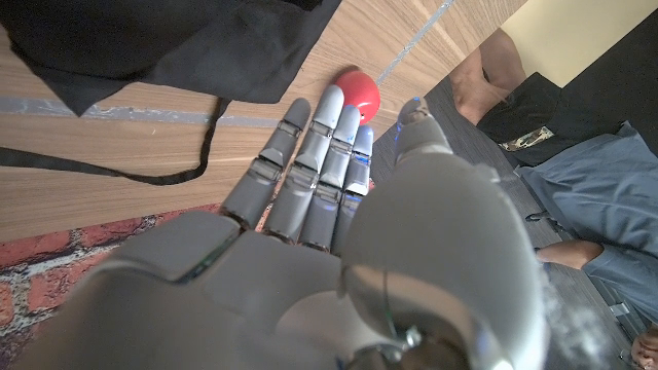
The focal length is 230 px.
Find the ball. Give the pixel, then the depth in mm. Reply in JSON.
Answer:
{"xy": [360, 90], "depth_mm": 343}

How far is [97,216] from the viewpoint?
374 mm

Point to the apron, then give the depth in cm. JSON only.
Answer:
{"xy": [176, 42], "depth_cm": 20.7}

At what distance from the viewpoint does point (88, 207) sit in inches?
13.69

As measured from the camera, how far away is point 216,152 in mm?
383

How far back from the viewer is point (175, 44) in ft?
0.68

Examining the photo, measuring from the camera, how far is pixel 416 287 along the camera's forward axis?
51mm

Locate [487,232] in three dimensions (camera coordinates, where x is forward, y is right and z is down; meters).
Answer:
(0.051, 0.035, 0.008)

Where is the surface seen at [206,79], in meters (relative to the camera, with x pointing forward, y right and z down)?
(0.240, -0.133, -0.110)

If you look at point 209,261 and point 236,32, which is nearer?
point 209,261

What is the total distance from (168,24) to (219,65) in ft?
0.16

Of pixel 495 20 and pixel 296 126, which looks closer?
pixel 296 126

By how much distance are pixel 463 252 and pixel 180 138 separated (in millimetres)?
371

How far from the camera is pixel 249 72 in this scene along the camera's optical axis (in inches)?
10.08

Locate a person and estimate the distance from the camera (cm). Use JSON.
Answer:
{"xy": [576, 154], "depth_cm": 72.6}

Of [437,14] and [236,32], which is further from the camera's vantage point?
[437,14]

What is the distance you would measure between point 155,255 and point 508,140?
3.469 ft

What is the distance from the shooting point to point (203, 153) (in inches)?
14.24

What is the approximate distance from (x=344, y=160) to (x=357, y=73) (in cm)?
28.3

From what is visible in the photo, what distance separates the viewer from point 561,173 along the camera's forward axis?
2.550 ft
